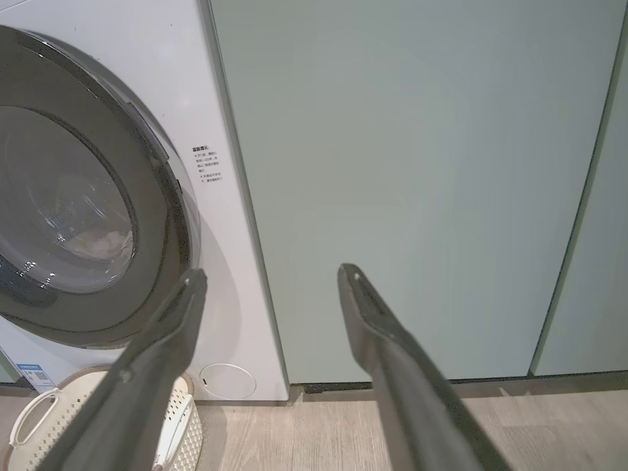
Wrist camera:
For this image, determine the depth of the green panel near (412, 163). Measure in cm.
40.1 centimeters
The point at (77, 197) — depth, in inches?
16.7 inches
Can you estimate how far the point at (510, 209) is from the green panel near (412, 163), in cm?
14.5 centimeters
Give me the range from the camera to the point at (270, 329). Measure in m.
0.530 meters
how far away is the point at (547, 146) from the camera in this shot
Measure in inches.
15.7 inches
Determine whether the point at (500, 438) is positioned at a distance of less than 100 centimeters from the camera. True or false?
true
